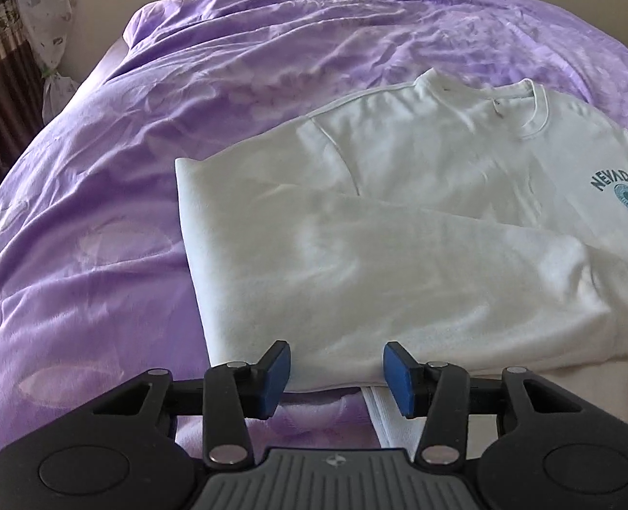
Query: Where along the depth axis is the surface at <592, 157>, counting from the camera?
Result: Maybe 13.0in.
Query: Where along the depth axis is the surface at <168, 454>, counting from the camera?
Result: Maybe 2.2in.
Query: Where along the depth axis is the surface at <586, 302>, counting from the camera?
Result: Maybe 7.0in.
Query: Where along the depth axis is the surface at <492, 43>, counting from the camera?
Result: Maybe 21.0in.
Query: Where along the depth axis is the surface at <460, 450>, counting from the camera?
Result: Maybe 2.3in.
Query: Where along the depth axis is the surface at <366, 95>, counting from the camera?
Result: Maybe 14.7in.
